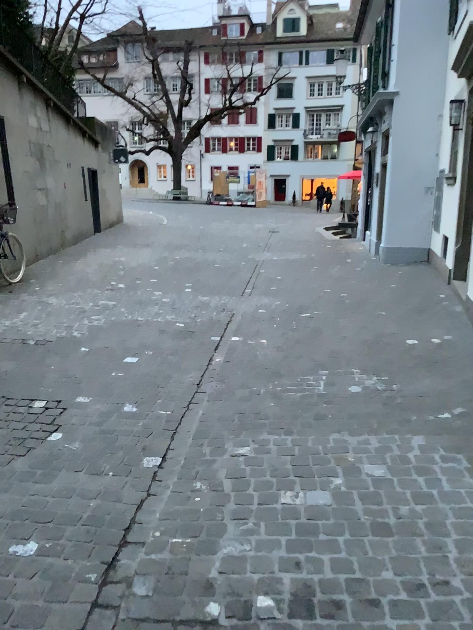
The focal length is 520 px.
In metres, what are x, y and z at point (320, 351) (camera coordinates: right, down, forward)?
(0.68, 0.35, 4.17)

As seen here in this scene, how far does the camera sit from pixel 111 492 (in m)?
2.37

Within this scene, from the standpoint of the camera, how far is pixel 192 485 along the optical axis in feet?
7.95

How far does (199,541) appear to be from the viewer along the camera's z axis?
6.66 ft

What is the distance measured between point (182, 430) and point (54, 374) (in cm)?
130

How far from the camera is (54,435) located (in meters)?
2.87

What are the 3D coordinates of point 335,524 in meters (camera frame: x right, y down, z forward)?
(0.40, 0.86, 2.08)

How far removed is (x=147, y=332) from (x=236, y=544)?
3004mm

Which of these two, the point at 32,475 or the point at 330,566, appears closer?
the point at 330,566

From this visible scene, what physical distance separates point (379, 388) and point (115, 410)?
169 centimetres

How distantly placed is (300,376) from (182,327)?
65.0 inches

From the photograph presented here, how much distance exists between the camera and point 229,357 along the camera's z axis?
163 inches

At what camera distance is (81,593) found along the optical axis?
5.87 feet

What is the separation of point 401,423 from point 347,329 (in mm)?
1842

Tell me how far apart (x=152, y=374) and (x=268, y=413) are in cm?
104

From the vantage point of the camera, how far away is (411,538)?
1.98 metres

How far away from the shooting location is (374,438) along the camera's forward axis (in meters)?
2.76

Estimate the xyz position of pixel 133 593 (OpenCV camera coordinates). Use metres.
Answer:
(-0.35, 0.98, 1.79)

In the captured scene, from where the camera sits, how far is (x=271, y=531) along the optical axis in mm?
2061

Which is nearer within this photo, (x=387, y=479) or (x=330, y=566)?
(x=330, y=566)
